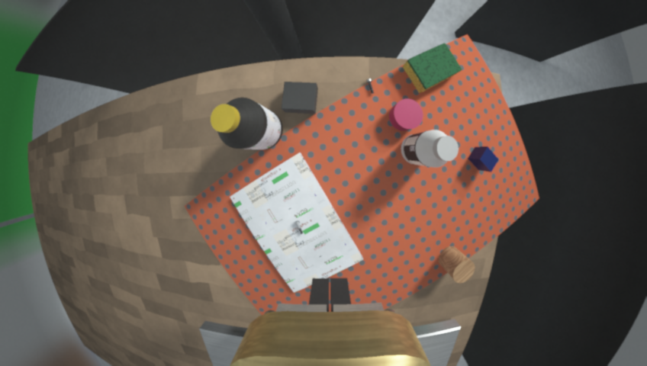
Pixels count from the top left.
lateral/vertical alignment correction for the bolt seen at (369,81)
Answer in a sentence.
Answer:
Correction is 6.6 centimeters right and 19.8 centimeters up.
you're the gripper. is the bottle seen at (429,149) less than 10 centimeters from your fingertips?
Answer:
no
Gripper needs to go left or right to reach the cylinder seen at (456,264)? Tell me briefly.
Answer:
Looks like right.
